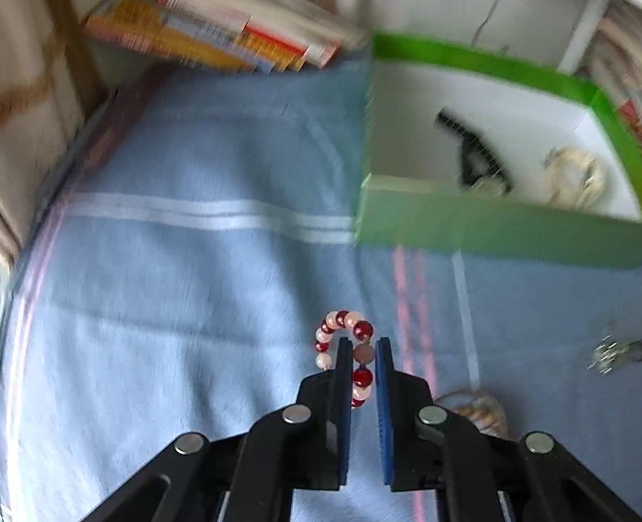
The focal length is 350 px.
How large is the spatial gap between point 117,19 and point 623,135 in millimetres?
569

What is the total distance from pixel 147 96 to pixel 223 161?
0.592 ft

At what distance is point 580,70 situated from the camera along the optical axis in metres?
0.39

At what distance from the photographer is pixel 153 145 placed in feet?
1.03

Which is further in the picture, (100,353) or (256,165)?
(256,165)

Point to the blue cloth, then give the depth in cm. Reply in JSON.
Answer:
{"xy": [180, 296], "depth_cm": 24.0}

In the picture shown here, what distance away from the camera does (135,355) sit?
0.22 metres

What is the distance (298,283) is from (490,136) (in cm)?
24.8

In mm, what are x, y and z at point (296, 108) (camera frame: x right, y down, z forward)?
(-28, -154, 329)

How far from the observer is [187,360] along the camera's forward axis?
0.712 feet

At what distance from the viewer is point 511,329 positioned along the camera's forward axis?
0.22 meters

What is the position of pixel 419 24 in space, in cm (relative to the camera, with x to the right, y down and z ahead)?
(14.0, -36.3, 42.6)

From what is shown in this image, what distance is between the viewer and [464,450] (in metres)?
0.06

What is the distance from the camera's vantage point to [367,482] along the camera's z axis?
17.9cm

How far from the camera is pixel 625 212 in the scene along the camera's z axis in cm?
24.7

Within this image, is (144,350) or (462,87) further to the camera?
(462,87)

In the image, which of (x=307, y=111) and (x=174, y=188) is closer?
(x=174, y=188)

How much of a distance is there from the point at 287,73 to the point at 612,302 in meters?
0.41
